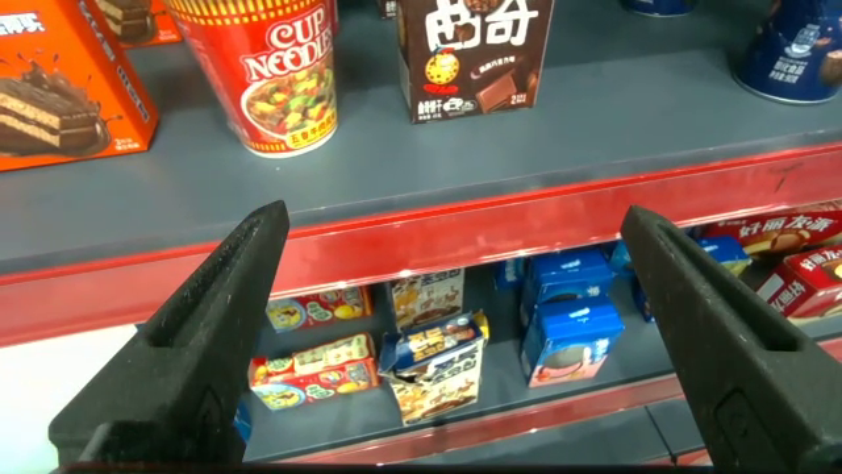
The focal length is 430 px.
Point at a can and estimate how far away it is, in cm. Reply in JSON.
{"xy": [258, 40], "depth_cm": 20.5}
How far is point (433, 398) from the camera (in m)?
0.529
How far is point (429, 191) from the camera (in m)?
0.245
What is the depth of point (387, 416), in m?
0.581
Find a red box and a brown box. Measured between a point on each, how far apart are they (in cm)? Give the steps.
Red box: pixel (803, 289), depth: about 58.8 cm
Brown box: pixel (471, 41), depth: about 26.1 cm
Difference across the image: about 53.2 cm
Depth difference = 58.8 - 26.1 = 32.7 cm
Straight-line distance = sqrt(difference across the image^2 + depth difference^2) = sqrt(53.2^2 + 32.7^2) = 62.4 cm
